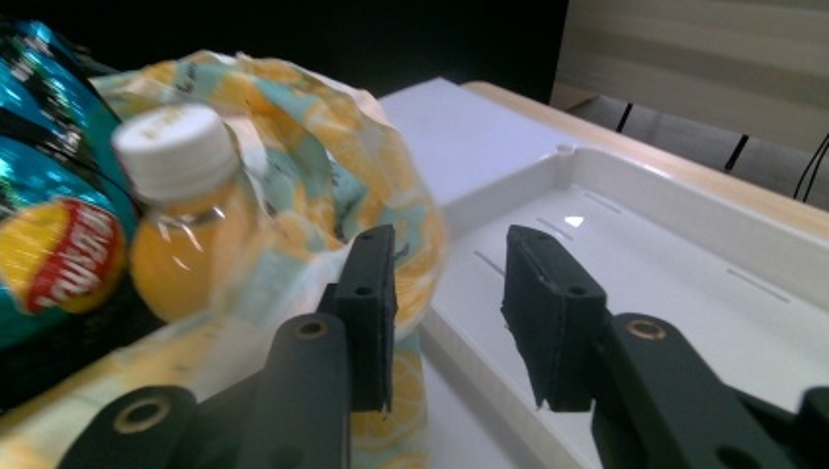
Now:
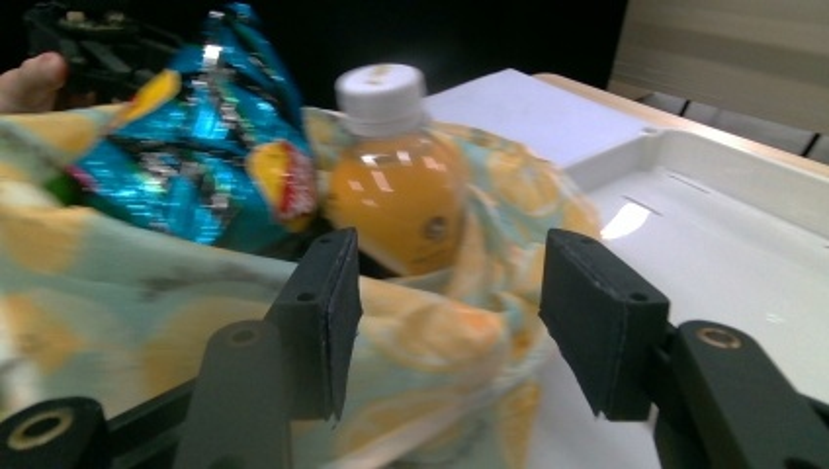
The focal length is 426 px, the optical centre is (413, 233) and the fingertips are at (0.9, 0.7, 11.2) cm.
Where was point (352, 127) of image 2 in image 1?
[137, 187]
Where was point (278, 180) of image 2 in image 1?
[40, 256]
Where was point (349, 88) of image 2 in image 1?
[123, 144]
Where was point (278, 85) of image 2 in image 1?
[70, 121]
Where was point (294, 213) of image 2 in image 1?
[67, 295]
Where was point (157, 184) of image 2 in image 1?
out of view
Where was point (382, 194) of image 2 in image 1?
[176, 268]
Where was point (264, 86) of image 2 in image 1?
[43, 128]
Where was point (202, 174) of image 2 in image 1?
out of view
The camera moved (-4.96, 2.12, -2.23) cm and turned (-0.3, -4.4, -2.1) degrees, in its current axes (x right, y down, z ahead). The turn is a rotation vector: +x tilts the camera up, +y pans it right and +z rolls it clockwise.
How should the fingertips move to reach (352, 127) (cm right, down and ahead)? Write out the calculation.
Same point in image 1: (137, 187)
Lens distortion: small
With the camera's turn undone = (137, 187) rotated by (0.3, 4.4, 2.1) degrees = (183, 178)
Parallax in x = 183 - 352 = -169 px
Pixels from centre = 183 - 413 = -230 px
Depth = (focal length * move right - pixels from centre * move ahead) / parallax = (426 * (-4.96) - (-230) * (-2.23)) / (-169) = (-2112.96 - 512.9) / (-169) = -2625.86 / (-169) = 15.5 cm
Right of the camera = (x - centre x) * depth / focal length = (352 - 413) * 15.5 / 426 = -2.2 cm
Down from the camera = (y - centre y) * depth / focal length = (127 - 233) * 15.5 / 426 = -3.9 cm
From the fingertips = (right, down, depth) - fingertips = (-2.2, -3.9, 15.5) - (0.9, 0.7, 11.2) = (-3.1, -4.6, 4.3) cm
Between the fingers? no
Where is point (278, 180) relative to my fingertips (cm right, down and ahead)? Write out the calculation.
Same point in image 1: (40, 256)
Lens distortion: small
With the camera's turn undone = (40, 256) rotated by (0.3, 4.4, 2.1) degrees = (94, 240)
Parallax in x = 94 - 278 = -184 px
Pixels from centre = 94 - 413 = -319 px
Depth = (focal length * move right - pixels from centre * move ahead) / parallax = (426 * (-4.96) - (-319) * (-2.23)) / (-184) = (-2112.96 - 711.37) / (-184) = -2824.33 / (-184) = 15.3 cm
Right of the camera = (x - centre x) * depth / focal length = (278 - 413) * 15.3 / 426 = -4.8 cm
Down from the camera = (y - centre y) * depth / focal length = (180 - 233) * 15.3 / 426 = -1.9 cm
From the fingertips = (right, down, depth) - fingertips = (-4.8, -1.9, 15.3) - (0.9, 0.7, 11.2) = (-5.7, -2.6, 4.1) cm
Between the fingers? no
